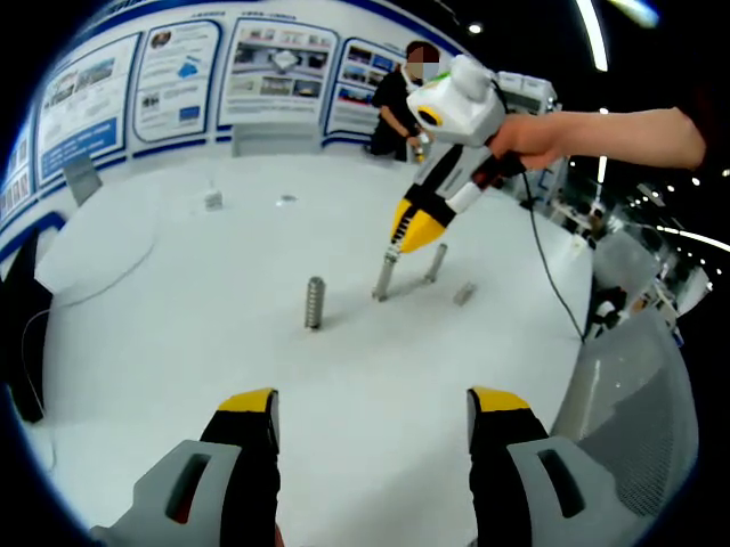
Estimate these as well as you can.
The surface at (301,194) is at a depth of 0.52 meters.
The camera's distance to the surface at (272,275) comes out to 0.28 meters.
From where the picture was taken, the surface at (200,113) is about 1.21 meters away.
